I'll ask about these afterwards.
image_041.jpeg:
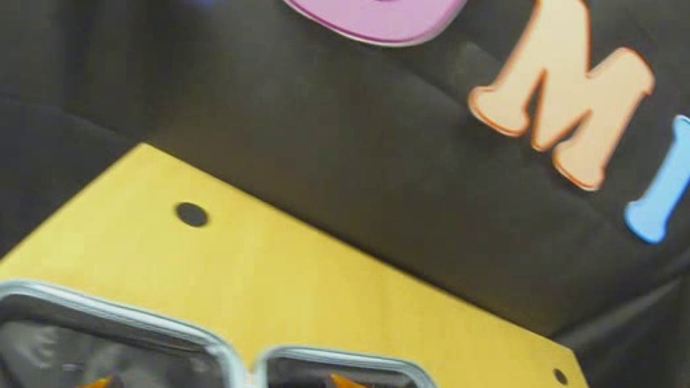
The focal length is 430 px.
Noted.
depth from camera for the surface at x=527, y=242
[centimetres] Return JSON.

{"answer_cm": 75.7}

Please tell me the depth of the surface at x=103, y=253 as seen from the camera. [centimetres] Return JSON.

{"answer_cm": 42.8}

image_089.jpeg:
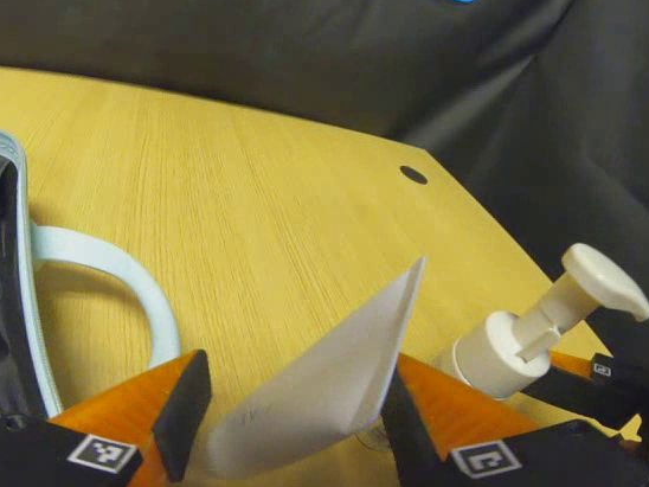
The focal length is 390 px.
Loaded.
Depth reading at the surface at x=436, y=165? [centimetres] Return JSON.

{"answer_cm": 74.2}

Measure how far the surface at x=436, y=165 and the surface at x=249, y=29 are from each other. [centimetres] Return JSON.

{"answer_cm": 47.5}

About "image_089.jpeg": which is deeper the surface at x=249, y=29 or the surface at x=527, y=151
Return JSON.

{"answer": "surface at x=527, y=151"}

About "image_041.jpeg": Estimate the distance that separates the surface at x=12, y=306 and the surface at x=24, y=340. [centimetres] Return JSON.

{"answer_cm": 3.3}

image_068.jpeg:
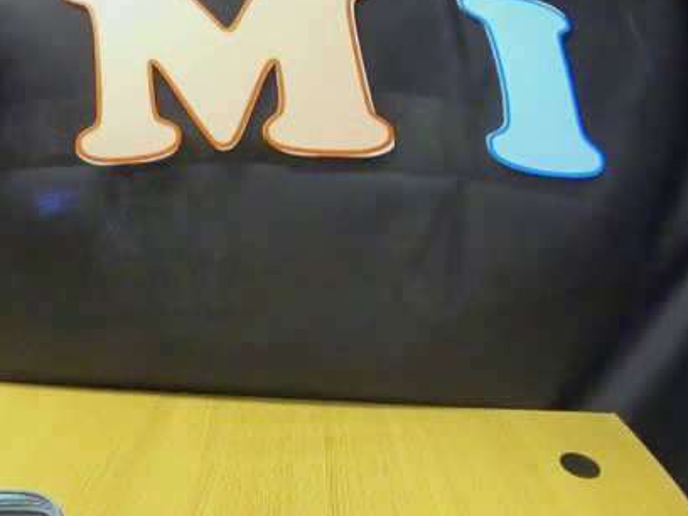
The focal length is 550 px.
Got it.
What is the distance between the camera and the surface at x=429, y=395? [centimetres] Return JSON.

{"answer_cm": 70.6}

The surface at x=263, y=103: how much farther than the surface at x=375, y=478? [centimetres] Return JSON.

{"answer_cm": 8.4}

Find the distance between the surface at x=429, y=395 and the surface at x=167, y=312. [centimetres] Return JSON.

{"answer_cm": 36.8}

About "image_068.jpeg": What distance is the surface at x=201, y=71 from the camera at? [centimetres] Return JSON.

{"answer_cm": 59.8}

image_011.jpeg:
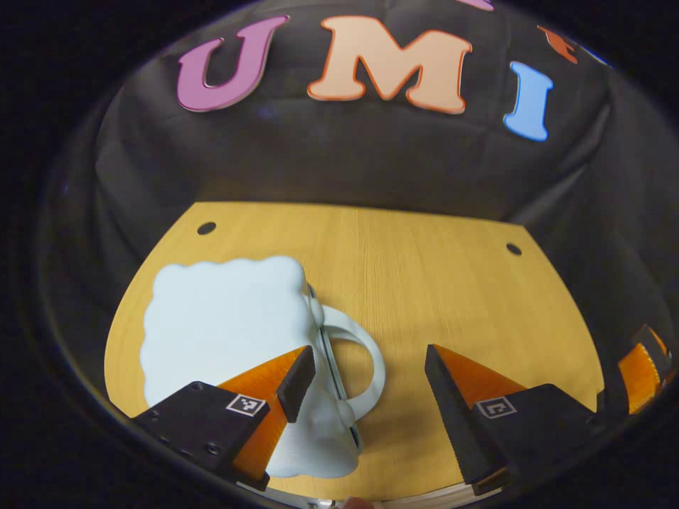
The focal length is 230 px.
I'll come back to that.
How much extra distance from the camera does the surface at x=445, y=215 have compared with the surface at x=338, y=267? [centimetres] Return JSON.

{"answer_cm": 16.0}

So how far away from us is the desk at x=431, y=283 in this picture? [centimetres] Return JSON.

{"answer_cm": 41.6}

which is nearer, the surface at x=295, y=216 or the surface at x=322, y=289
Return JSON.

{"answer": "surface at x=322, y=289"}

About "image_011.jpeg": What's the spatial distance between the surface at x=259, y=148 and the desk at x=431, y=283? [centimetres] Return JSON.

{"answer_cm": 52.7}

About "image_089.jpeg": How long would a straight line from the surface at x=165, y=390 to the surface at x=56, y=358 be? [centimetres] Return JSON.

{"answer_cm": 12.0}

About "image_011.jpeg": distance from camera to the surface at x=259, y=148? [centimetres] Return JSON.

{"answer_cm": 47.4}

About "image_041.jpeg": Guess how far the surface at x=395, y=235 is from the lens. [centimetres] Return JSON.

{"answer_cm": 75.4}

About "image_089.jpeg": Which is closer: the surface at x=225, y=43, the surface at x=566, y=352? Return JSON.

{"answer": "surface at x=566, y=352"}

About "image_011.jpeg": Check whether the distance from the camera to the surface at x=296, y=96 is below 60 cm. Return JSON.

{"answer": true}

